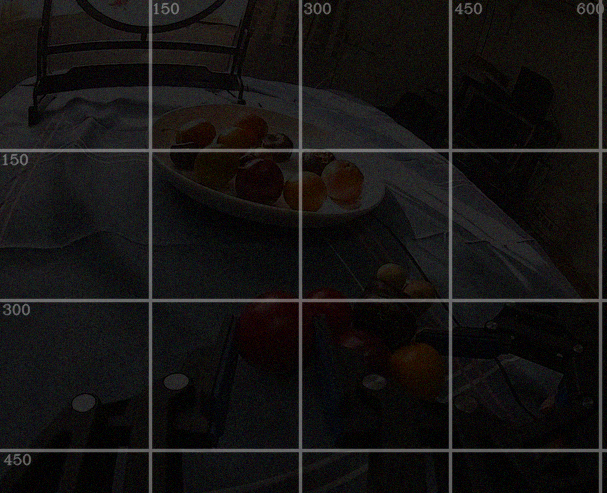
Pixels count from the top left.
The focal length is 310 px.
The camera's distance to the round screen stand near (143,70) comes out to 398 millimetres.
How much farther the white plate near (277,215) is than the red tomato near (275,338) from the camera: 116 millimetres.
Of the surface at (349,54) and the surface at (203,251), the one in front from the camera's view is the surface at (203,251).
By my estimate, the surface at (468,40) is 1359 millimetres from the camera.
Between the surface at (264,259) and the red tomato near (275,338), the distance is 126 millimetres.
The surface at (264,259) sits 228 millimetres from the camera.
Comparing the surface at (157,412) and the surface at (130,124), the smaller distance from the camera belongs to the surface at (157,412).
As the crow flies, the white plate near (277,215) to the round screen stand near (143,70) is 404 millimetres.
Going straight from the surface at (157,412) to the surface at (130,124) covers 403 millimetres.
